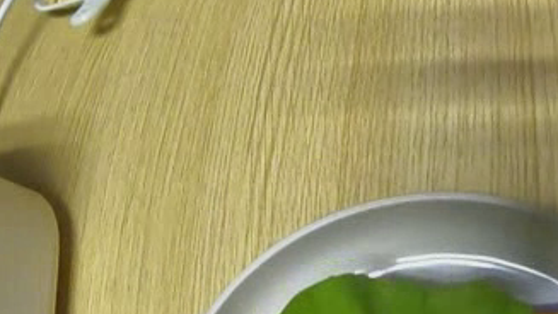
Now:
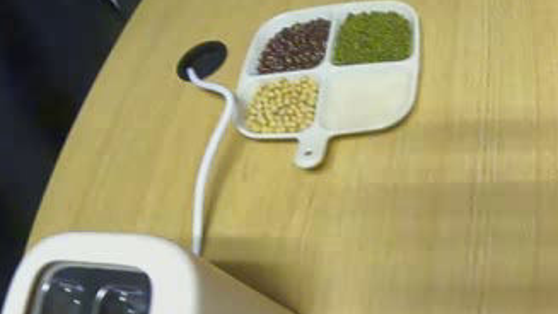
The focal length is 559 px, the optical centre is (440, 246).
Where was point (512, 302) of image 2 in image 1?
[314, 159]
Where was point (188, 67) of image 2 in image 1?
out of view
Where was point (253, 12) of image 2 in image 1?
out of view
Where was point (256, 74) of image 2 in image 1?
out of view
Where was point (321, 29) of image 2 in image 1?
out of view
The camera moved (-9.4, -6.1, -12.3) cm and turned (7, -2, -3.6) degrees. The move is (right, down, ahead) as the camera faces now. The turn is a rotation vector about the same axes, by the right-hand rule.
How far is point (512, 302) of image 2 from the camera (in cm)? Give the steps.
In image 1: (314, 159)
Lens distortion: too large to triangulate
Estimated depth ~ 37.0 cm
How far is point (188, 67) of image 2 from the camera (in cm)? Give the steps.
In image 1: out of view, so can't triangulate
Estimated depth ~ 50.1 cm
